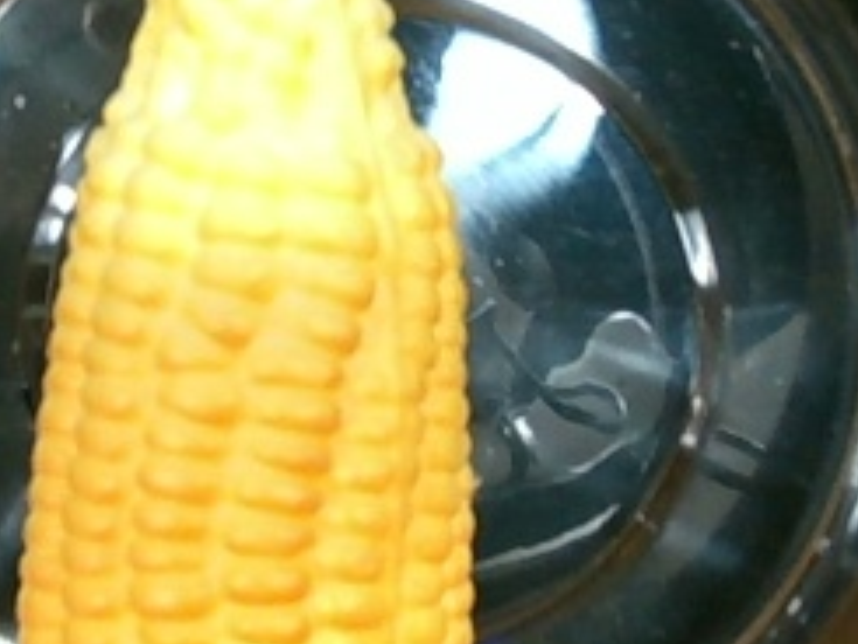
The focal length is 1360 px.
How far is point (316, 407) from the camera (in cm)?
11.8
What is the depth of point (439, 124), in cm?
26.4
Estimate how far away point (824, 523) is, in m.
0.25
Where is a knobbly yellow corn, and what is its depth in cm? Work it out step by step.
Location: (246, 526)
Edge pixels: (33, 477), (467, 477)
Apparent size = 467 - 33 = 434 px
Real size ≈ 4.1 cm
Distance from the camera = focal length * real size / apparent size = 1360 * 4.1 / 434 = 12.8 cm
